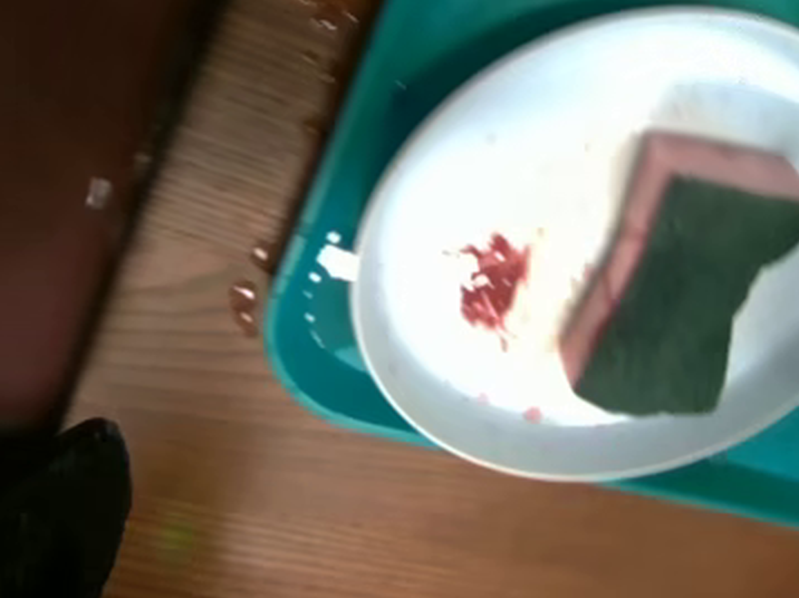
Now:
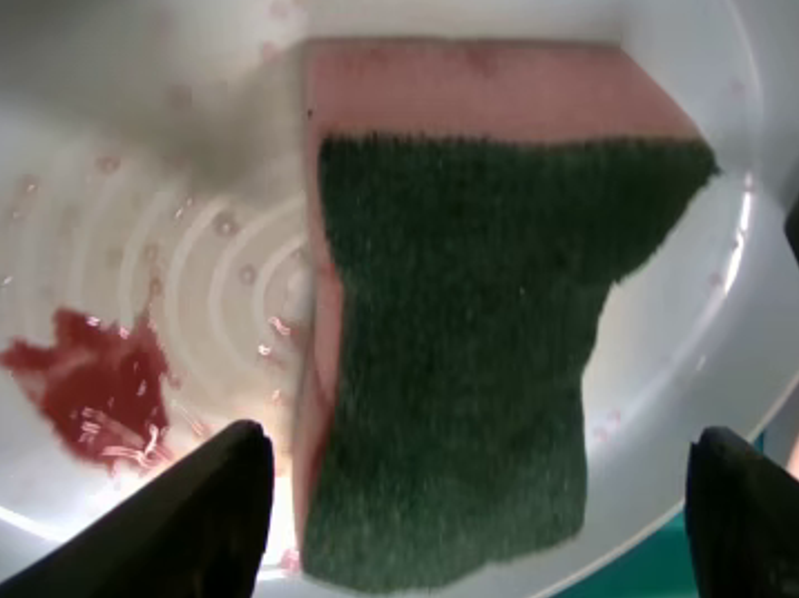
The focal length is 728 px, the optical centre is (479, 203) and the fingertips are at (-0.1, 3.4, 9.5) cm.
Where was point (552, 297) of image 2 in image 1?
[739, 265]
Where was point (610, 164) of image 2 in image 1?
[784, 208]
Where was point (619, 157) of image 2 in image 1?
[788, 206]
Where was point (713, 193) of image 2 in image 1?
out of view
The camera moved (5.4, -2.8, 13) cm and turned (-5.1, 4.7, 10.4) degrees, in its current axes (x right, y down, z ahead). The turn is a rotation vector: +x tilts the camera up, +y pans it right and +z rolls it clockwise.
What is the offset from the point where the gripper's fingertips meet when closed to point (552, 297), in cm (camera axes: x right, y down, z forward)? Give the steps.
Same point in image 1: (739, 265)
Lens distortion: small
Without the rotation = (739, 265) rotated by (5.1, -4.7, -10.4) degrees = (674, 158)
Parallax in y = 158 - 297 = -139 px
Pixels from centre = 158 - 203 = -45 px
Depth = (focal length * move down - pixels from centre * move ahead) / parallax = (728 * (-2.8) - (-45) * 13) / (-139) = (-2038.4 - (-585)) / (-139) = -1453.4 / (-139) = 10.5 cm
Right of the camera = (x - centre x) * depth / focal length = (552 - 479) * 10.5 / 728 = 1.1 cm
Down from the camera = (y - centre y) * depth / focal length = (297 - 203) * 10.5 / 728 = 1.4 cm
From the fingertips = (right, down, depth) - fingertips = (1.1, 1.4, 10.5) - (-0.1, 3.4, 9.5) = (1.2, -2.0, 1.0) cm
Between the fingers? no
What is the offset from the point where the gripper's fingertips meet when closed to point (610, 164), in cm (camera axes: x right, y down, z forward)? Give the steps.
Same point in image 1: (784, 208)
Lens distortion: small
Without the rotation = (784, 208) rotated by (5.1, -4.7, -10.4) degrees = (708, 96)
Parallax in x = 708 - 610 = 98 px
Pixels from centre = 708 - 479 = 229 px
Depth = (focal length * move right - pixels from centre * move ahead) / parallax = (728 * 5.4 - 229 * 13) / 98 = (3931.2 - 2977) / 98 = 954.2 / 98 = 9.7 cm
Right of the camera = (x - centre x) * depth / focal length = (610 - 479) * 9.7 / 728 = 1.7 cm
Down from the camera = (y - centre y) * depth / focal length = (164 - 203) * 9.7 / 728 = -0.5 cm
From the fingertips = (right, down, depth) - fingertips = (1.7, -0.5, 9.7) - (-0.1, 3.4, 9.5) = (1.8, -3.9, 0.2) cm
Between the fingers? no
